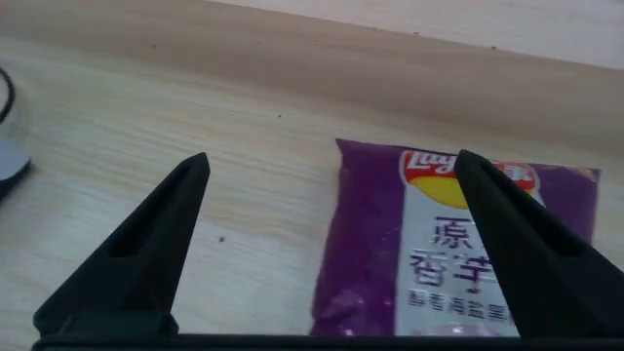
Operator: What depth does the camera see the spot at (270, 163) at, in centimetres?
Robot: ~27.6 cm
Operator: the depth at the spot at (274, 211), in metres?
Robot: ~0.249 m
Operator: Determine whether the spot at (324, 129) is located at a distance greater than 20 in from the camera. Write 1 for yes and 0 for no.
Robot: 0
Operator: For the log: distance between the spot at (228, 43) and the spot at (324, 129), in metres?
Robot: ~0.170 m
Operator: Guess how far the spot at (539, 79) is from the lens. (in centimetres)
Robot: ~32.7 cm
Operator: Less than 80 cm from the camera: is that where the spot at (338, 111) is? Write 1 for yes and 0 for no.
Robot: 1
